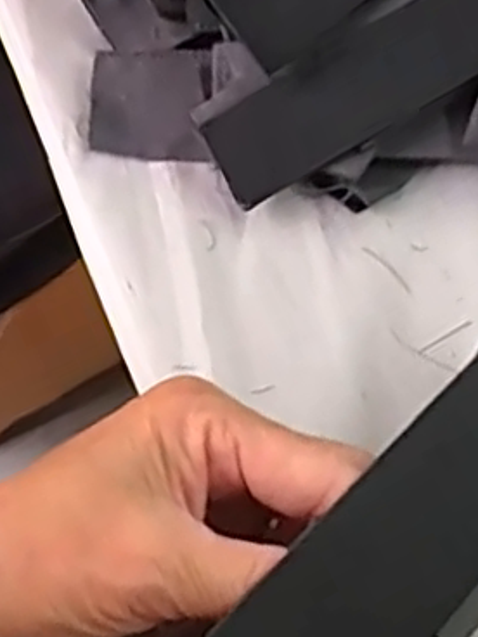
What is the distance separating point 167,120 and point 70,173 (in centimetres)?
4.5

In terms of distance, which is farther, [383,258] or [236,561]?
[383,258]

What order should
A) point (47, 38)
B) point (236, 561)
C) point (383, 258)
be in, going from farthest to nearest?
point (47, 38), point (383, 258), point (236, 561)

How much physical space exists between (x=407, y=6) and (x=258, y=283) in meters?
0.12

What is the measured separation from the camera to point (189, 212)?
401mm

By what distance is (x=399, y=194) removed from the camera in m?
0.40

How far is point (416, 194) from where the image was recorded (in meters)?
0.40

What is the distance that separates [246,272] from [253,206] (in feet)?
0.09

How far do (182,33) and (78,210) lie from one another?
0.278 ft

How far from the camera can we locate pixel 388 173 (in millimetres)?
401

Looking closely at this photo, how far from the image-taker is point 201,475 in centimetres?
25.3

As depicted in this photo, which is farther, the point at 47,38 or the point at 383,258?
the point at 47,38

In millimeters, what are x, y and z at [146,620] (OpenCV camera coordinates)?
(-21, 70, 239)

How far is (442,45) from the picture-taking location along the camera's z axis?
1.253ft

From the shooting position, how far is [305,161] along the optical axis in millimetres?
388

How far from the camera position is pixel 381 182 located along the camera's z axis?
0.40 meters

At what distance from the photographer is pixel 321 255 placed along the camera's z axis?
391 millimetres

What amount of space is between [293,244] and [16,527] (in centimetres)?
18.4

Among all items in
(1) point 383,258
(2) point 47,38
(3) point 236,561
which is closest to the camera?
(3) point 236,561

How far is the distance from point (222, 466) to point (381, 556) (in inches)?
1.75

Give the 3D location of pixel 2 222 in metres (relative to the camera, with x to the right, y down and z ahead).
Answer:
(-0.192, -0.079, 0.842)

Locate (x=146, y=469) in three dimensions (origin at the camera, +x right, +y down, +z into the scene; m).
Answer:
(-0.022, 0.037, 0.248)
